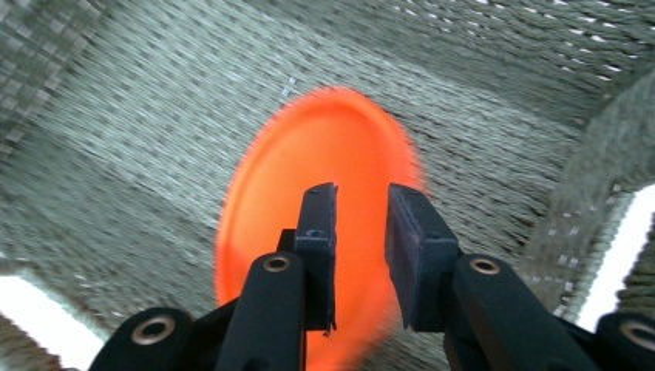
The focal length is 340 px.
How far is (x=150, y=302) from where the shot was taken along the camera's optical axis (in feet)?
0.70

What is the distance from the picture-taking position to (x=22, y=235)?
20.8 centimetres

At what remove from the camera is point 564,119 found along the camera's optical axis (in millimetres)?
210

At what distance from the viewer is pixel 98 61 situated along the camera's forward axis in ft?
0.92

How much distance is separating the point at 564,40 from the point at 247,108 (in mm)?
204

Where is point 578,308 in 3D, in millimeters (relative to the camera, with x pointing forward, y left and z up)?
(127, -96, -47)

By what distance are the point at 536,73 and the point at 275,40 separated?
0.606 ft

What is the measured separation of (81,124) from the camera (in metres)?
0.27

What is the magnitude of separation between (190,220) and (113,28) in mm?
187

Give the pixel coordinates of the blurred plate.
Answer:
[309, 155]

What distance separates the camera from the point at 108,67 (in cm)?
27.8

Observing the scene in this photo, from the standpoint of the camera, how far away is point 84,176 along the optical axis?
0.853ft

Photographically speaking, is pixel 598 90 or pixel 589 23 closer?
pixel 589 23

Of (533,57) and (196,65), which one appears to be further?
(196,65)

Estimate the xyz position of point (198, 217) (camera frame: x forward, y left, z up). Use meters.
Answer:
(0.238, 0.091, -0.023)

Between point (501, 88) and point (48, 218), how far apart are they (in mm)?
342

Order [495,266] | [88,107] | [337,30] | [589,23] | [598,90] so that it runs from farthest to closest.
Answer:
[88,107] > [337,30] > [598,90] > [589,23] > [495,266]

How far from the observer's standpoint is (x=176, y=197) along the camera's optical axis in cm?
24.4
